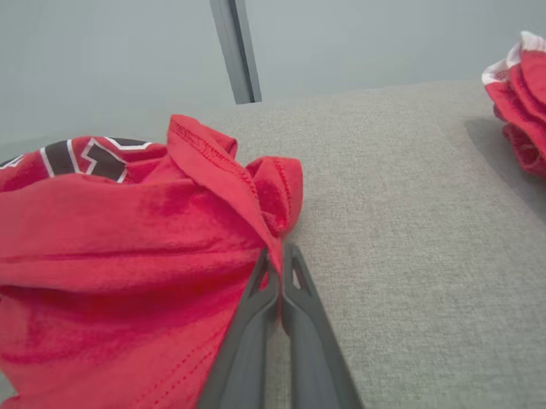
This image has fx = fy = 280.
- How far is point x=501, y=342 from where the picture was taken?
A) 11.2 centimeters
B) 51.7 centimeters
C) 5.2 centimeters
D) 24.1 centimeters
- A) 11.2 centimeters
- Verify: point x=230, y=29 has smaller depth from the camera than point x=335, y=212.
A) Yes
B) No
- B) No
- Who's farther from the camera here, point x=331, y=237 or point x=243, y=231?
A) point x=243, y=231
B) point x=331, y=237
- B) point x=331, y=237
